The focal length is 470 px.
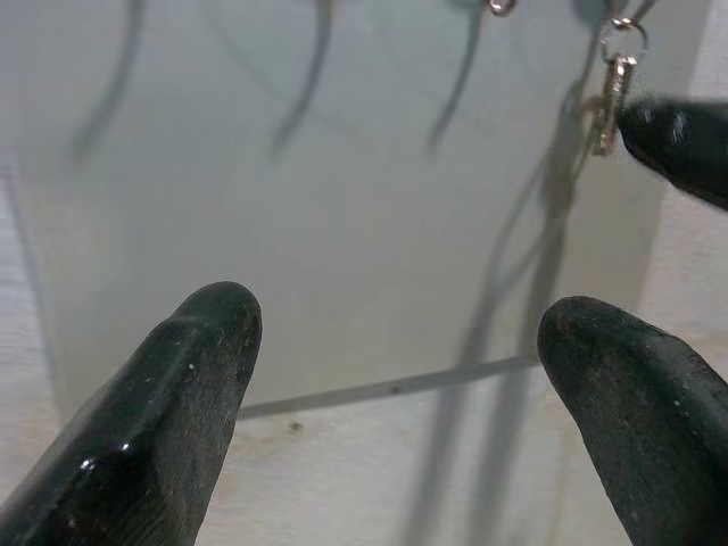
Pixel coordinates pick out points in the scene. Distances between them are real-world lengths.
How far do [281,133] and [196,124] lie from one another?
0.098 ft

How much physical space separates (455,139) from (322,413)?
0.143 meters

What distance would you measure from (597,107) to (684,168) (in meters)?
0.068

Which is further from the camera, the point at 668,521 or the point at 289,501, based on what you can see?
the point at 289,501

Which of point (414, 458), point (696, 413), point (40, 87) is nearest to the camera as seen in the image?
point (696, 413)

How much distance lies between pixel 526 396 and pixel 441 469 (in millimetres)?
66

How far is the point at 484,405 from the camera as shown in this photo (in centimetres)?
26.7

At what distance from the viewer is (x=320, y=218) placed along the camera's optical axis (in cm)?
18.8

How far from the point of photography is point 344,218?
192 mm

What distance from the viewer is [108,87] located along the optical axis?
0.148 m

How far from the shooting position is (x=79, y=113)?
0.485 feet

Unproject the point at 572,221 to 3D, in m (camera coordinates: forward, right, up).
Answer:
(0.238, 0.106, 0.026)

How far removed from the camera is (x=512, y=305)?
24.4 cm

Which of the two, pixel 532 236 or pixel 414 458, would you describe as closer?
pixel 532 236

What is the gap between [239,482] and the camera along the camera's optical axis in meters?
0.223

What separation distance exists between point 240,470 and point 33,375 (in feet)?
0.323

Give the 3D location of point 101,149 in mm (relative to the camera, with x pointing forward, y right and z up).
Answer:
(154, -89, 41)

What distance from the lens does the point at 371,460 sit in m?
0.249

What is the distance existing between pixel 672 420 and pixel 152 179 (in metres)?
0.162

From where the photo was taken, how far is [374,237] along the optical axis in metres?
0.200

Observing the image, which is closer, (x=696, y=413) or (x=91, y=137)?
(x=696, y=413)

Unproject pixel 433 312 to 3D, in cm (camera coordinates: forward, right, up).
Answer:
(22.7, 3.2, -2.0)

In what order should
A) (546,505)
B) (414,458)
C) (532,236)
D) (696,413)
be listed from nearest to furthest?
1. (696,413)
2. (532,236)
3. (414,458)
4. (546,505)
